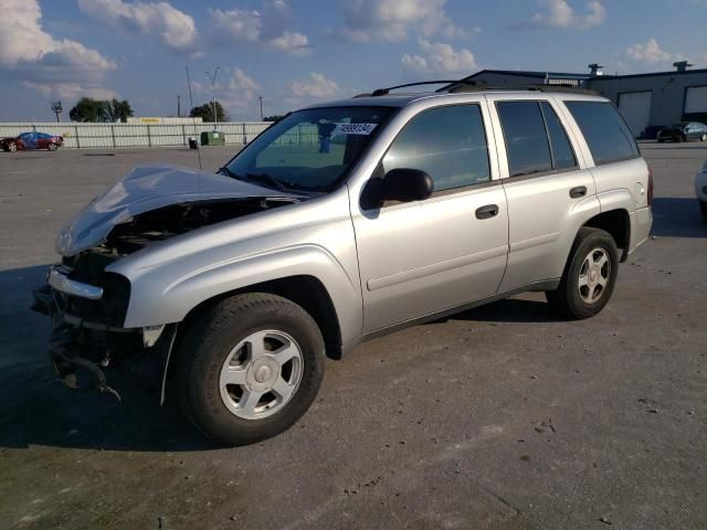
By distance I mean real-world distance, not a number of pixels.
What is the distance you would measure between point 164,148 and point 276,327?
5137 centimetres

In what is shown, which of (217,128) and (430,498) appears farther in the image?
(217,128)

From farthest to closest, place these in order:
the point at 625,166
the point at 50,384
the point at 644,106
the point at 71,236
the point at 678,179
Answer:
the point at 644,106 > the point at 678,179 > the point at 625,166 > the point at 50,384 > the point at 71,236

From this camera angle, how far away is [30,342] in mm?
4590

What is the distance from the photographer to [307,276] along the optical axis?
10.6 feet

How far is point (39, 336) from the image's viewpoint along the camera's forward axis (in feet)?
15.5

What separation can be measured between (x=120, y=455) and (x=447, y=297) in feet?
7.12

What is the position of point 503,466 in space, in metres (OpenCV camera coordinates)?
(0.74, 1.00, 2.93)

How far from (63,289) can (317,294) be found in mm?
1357

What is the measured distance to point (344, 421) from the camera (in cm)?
340

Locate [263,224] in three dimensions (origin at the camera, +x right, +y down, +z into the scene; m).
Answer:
(-0.47, -0.21, 3.10)

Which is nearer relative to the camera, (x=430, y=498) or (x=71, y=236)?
(x=430, y=498)

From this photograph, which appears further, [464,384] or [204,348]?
[464,384]

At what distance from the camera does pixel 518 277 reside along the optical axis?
4.33 m

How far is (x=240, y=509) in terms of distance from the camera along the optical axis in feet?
8.68

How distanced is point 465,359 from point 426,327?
69 cm

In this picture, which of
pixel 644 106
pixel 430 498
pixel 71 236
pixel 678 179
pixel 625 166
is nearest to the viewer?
pixel 430 498

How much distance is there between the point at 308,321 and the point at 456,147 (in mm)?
1563

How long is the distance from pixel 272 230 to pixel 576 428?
6.52ft

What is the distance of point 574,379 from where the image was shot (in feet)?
12.7

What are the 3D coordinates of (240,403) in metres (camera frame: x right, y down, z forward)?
(-0.59, 0.73, 3.09)

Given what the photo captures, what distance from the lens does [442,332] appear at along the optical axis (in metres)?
4.72

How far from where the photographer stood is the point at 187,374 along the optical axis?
288 centimetres
